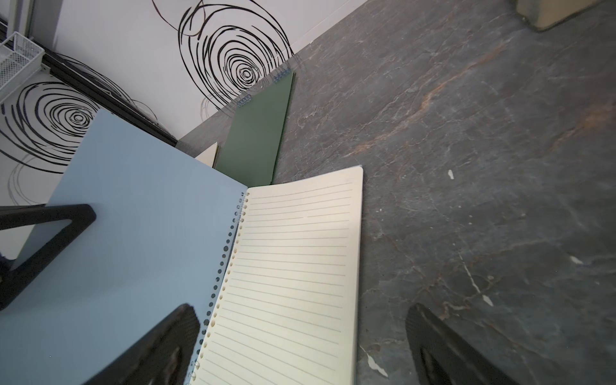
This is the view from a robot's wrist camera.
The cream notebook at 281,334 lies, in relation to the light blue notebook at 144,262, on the right side of it in the image.
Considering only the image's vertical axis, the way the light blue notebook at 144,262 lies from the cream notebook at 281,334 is up.
